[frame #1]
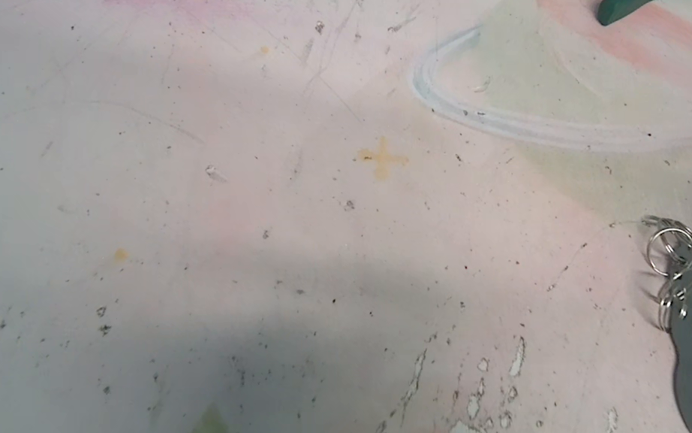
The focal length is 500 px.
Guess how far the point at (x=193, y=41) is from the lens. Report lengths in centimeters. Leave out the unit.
26.8
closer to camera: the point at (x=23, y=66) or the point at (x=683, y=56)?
point at (x=23, y=66)
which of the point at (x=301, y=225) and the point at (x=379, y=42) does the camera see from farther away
point at (x=379, y=42)
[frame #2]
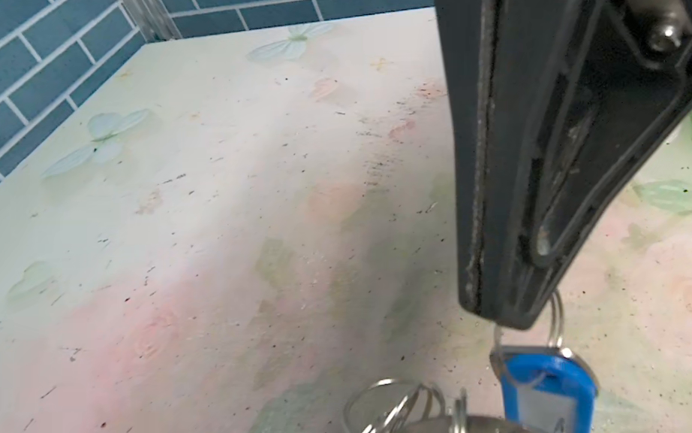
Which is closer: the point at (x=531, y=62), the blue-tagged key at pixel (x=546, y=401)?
point at (x=531, y=62)
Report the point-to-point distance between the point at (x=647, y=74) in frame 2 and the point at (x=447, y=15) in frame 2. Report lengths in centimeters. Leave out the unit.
4.9
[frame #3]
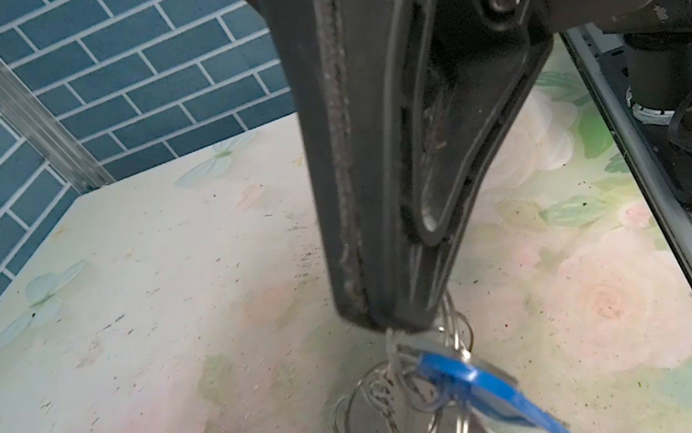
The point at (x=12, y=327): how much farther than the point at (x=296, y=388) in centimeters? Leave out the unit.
26.8
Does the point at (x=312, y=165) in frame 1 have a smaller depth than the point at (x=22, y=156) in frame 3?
yes
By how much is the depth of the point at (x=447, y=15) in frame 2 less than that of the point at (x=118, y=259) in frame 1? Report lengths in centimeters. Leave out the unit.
11.2
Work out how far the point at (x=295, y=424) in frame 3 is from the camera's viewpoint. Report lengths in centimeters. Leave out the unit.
34.8
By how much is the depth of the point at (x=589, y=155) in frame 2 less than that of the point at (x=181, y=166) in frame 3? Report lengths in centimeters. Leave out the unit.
63.3
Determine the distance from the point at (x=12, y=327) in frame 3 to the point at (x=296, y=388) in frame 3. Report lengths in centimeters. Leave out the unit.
41.4
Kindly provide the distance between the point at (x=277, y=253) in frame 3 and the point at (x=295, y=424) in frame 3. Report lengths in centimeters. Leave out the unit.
17.3
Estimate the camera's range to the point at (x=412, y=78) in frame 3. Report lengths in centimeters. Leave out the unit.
8.0
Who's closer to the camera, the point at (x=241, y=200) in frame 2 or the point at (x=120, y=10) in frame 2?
point at (x=241, y=200) in frame 2
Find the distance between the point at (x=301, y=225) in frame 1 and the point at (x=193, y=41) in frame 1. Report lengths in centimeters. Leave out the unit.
11.0
